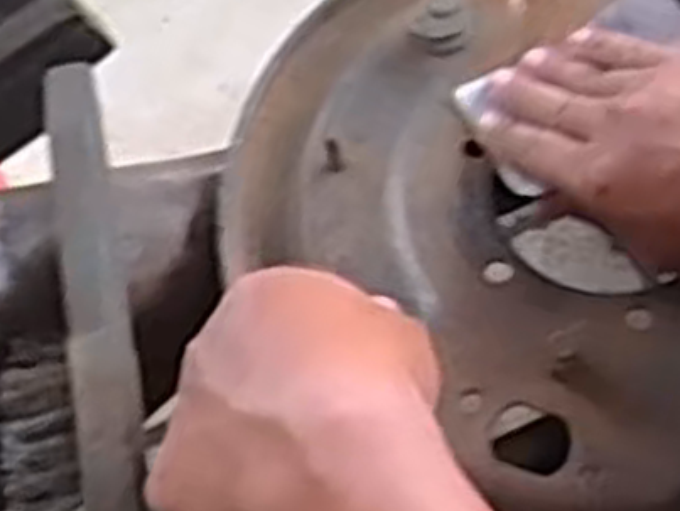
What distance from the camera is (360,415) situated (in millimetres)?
344

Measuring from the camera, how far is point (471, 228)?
0.523 meters

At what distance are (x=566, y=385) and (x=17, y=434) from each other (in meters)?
0.195

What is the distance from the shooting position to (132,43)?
101.0 centimetres

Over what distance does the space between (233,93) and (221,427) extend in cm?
62.8

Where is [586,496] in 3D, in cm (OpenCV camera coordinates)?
(8.7, 8.5, 47.2)

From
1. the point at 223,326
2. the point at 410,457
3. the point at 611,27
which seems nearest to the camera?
the point at 410,457

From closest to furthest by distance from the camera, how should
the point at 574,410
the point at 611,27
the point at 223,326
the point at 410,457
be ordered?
the point at 410,457 → the point at 223,326 → the point at 574,410 → the point at 611,27

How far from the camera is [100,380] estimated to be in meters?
0.484

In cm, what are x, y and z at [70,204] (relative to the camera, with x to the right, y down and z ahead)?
(-10.5, -2.0, 53.4)

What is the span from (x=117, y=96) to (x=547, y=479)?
1.953 feet

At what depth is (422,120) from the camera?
0.549 metres

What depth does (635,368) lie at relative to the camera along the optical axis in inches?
19.26

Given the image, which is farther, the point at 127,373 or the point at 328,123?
the point at 328,123

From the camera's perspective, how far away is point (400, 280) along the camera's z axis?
51.9cm

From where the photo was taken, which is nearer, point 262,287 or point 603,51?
point 262,287

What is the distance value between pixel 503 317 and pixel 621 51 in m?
0.116

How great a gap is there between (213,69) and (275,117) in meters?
0.437

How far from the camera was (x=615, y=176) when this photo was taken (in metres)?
0.462

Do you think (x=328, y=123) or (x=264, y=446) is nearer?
(x=264, y=446)

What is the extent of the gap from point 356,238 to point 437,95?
74 mm

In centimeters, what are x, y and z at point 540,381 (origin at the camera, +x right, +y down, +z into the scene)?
(7.3, 4.6, 48.6)

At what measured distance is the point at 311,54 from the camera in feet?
1.901
